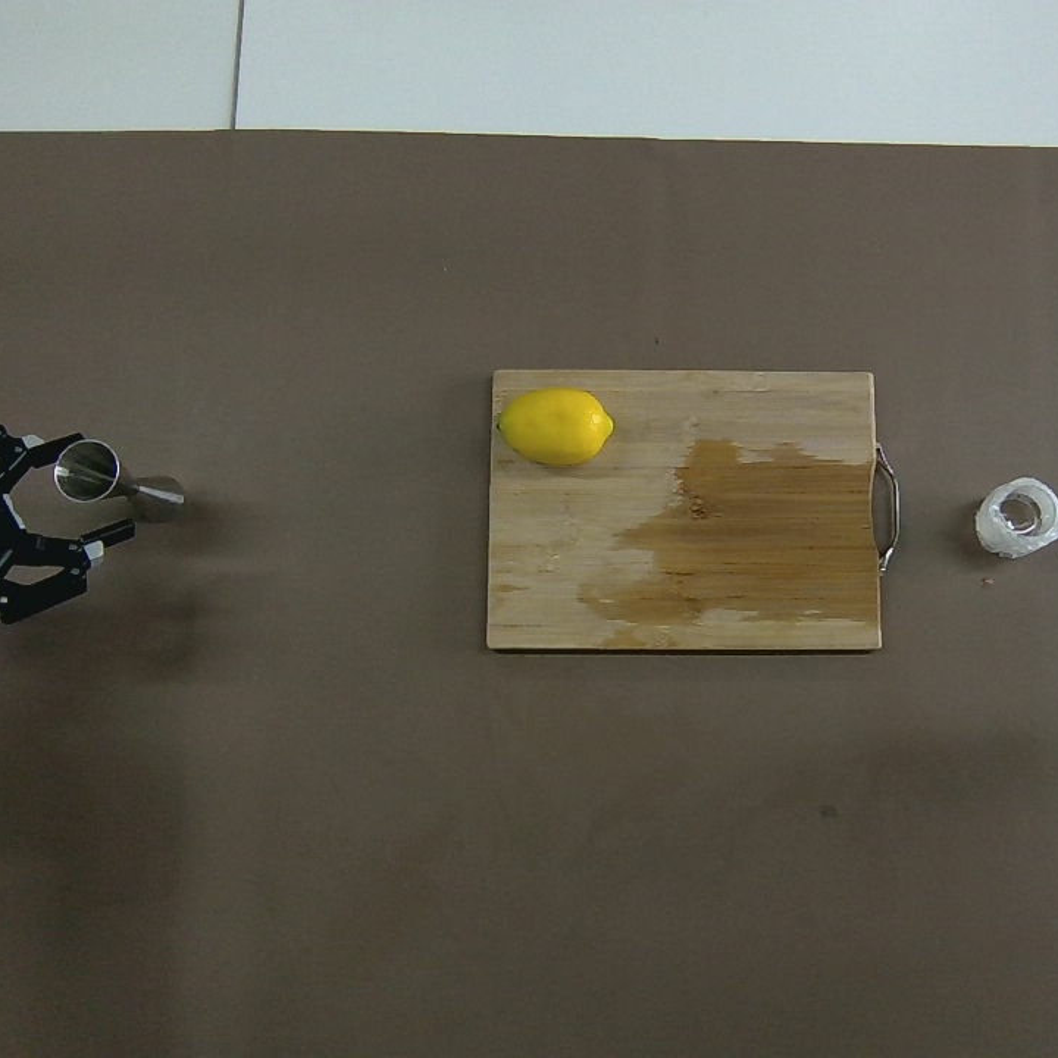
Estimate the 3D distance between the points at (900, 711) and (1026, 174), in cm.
50.8
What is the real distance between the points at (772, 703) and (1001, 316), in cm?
40.6
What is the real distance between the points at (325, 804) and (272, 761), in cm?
5.8
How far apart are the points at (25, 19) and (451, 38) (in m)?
0.401
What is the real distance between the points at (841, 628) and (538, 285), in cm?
40.7
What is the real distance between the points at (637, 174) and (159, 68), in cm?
45.9
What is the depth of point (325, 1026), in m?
0.821
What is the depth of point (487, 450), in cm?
88.1
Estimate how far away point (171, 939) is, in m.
0.818
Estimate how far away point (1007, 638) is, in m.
0.868
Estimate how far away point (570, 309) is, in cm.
90.6
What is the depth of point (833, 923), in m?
0.842
